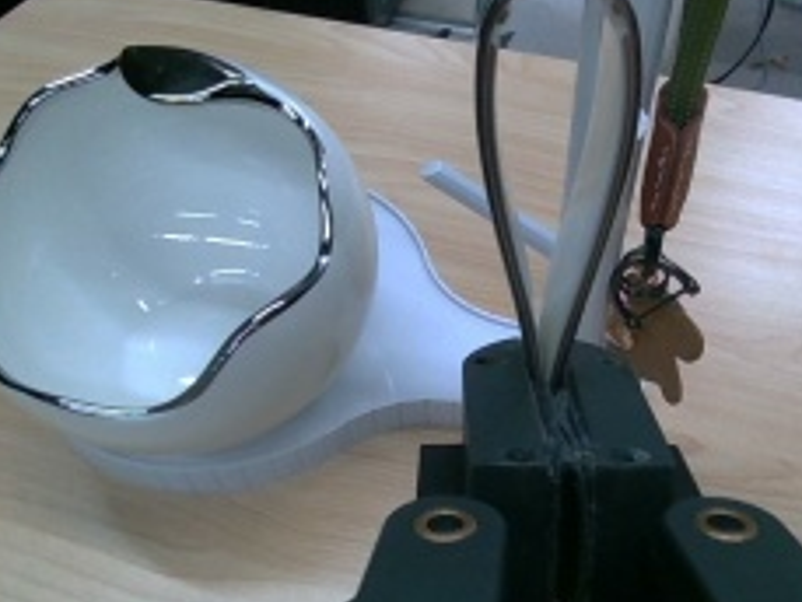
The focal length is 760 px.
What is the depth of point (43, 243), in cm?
27.1
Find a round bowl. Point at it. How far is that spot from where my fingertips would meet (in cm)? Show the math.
Where the fingertips would meet: at (538, 407), depth ≈ 11.2 cm
Round bowl: at (155, 236), depth ≈ 28.9 cm
Ahead = object depth − fingertip depth = 28.9 − 11.2 = 17.7 cm
Right of the fingertips ≈ -13.1 cm
Down from the fingertips ≈ -5.5 cm
Distance = √(ahead² + right² + down²) = √(17.7² + (-13.1)² + (-5.5)²) = 22.7 cm
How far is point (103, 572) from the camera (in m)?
0.259
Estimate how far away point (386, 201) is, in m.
0.352
